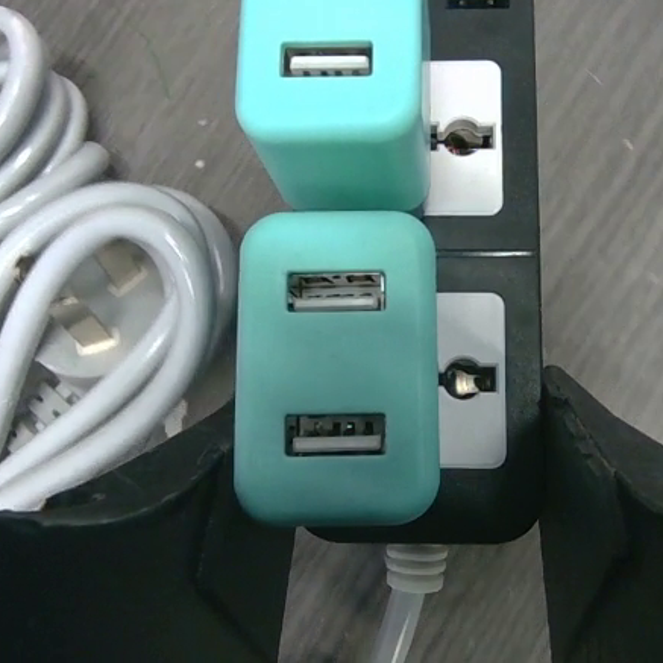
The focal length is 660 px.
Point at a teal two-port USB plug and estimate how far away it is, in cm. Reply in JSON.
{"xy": [329, 97], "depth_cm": 8.9}
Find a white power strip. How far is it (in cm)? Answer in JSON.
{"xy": [465, 193], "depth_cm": 12.7}
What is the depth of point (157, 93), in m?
0.18
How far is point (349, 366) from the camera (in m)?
0.09
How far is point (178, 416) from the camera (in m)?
0.16
